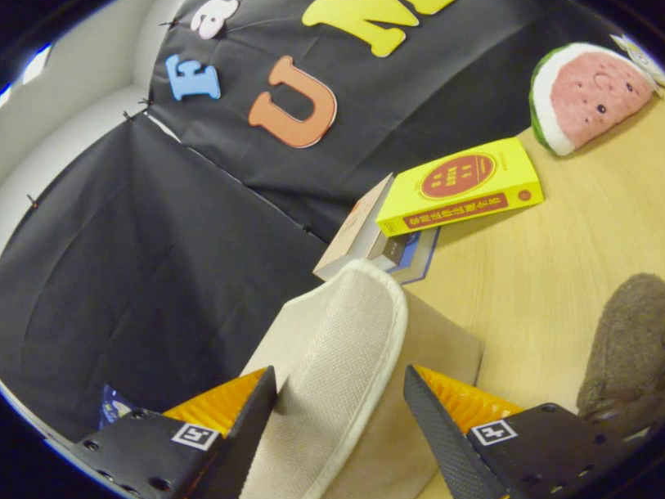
Q: Quick check: how far is point (325, 218) from the beige fabric storage box @ (442, 348)? I need it in centimetres. Just the number.
A: 91.0
Q: Quick check: how far is the yellow book @ (462, 186) from point (152, 259)? I need it in centimetres. Just the number.
A: 114.8
Q: Quick check: how far is point (293, 379) from point (201, 352)? I need it in centimetres. Just the number.
A: 99.1
